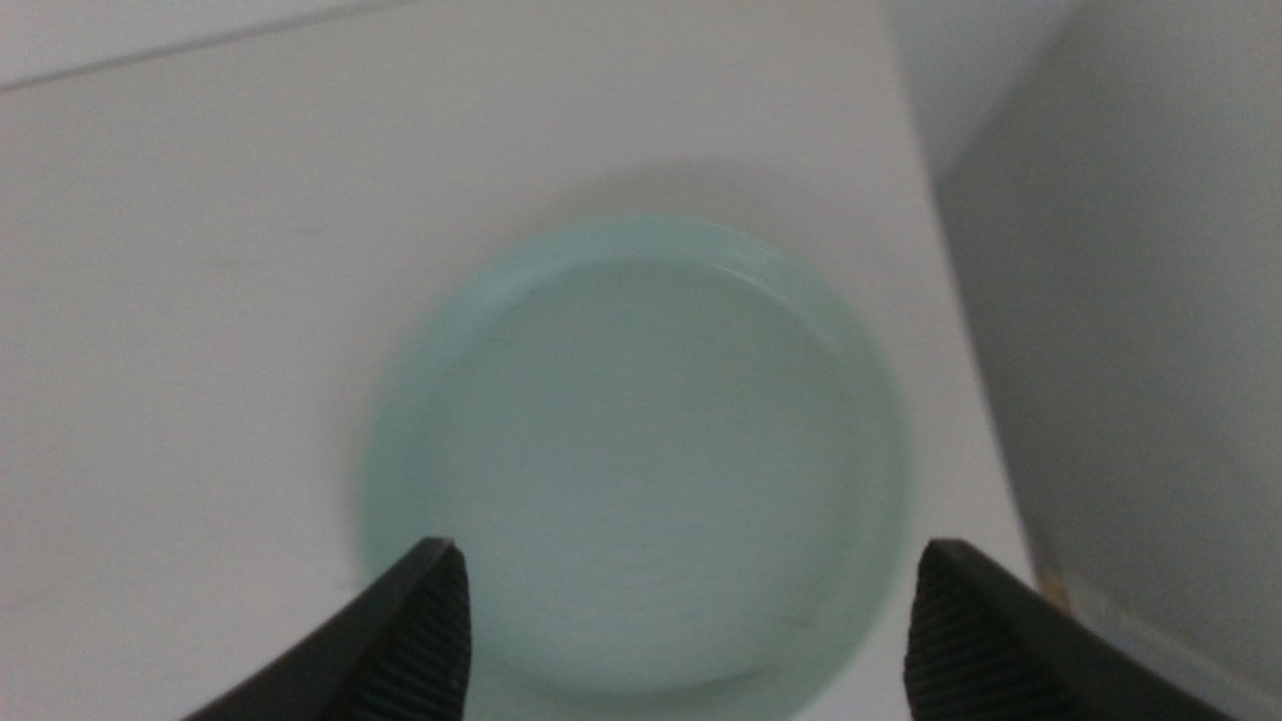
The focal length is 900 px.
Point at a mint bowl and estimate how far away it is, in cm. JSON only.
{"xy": [637, 465], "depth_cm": 31.7}
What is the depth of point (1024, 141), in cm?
53.8
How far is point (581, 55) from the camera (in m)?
0.35
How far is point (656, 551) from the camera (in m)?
0.31
